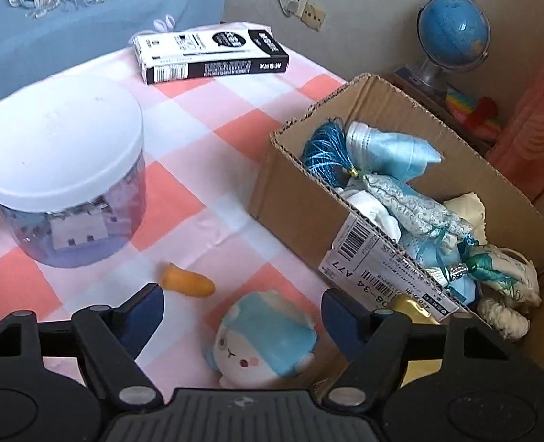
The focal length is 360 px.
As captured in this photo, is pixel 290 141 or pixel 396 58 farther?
pixel 396 58

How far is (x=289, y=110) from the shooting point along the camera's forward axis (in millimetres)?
324

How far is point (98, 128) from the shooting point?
0.531 feet

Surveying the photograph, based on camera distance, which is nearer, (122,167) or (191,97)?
(122,167)

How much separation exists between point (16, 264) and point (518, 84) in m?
1.20

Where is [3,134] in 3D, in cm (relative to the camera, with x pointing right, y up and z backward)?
(-14.1, 4.5, -14.5)

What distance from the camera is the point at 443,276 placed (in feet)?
0.65

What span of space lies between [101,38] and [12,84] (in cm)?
20.4

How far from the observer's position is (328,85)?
0.36 m

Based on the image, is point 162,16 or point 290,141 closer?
point 290,141

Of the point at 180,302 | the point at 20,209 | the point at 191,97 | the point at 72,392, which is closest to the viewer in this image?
the point at 72,392

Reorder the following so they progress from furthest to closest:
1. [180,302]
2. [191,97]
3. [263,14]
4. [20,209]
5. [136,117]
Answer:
[263,14]
[191,97]
[180,302]
[136,117]
[20,209]

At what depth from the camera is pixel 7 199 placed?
132 mm

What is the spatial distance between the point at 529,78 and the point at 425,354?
1114 millimetres

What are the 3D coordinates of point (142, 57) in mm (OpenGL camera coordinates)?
(-120, 154, -295)

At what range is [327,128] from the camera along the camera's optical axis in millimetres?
230

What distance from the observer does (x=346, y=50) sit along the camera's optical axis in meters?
1.14

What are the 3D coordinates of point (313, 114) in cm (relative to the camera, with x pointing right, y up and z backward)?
(2.6, 6.5, -21.2)

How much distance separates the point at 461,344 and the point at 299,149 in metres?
0.18

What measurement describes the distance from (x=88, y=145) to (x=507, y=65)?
112.1cm

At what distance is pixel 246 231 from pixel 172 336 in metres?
0.09

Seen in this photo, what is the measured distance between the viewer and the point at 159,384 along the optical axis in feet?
0.53

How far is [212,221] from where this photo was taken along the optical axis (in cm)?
23.1
